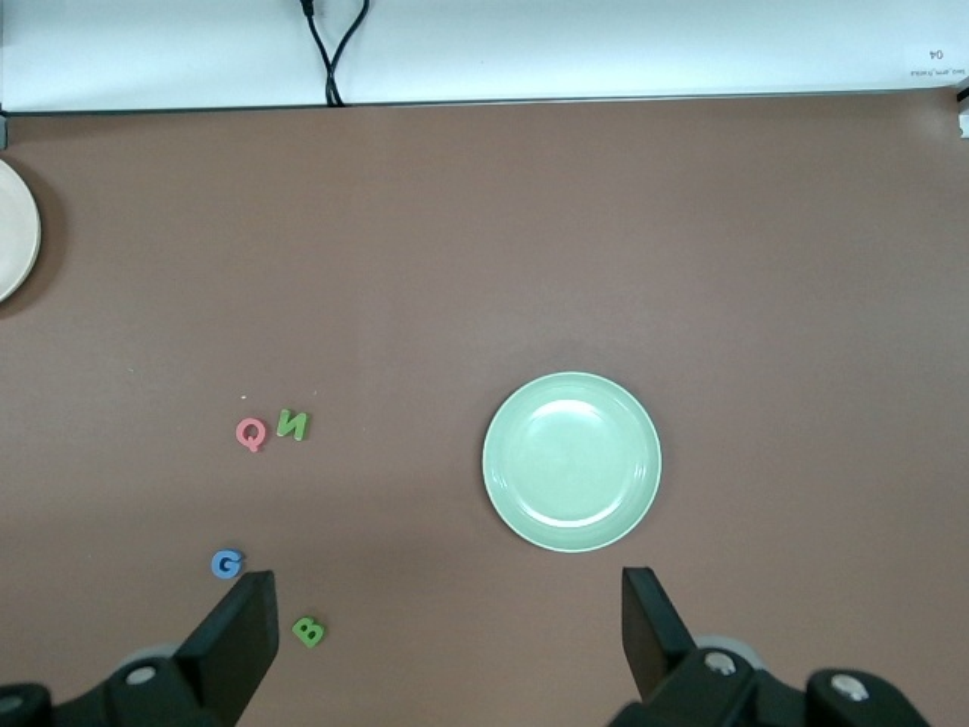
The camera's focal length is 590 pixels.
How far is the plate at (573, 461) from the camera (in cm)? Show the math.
True span ~ 19.7 cm
Edge pixels: (572, 373), (572, 552)
Span in pixels = 552 - 373 = 179 px
Depth = focal length * true span / span in pixels = 590 * 19.7 / 179 = 64.9 cm
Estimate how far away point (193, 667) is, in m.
0.112
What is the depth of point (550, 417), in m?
0.670
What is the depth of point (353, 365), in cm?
67.5
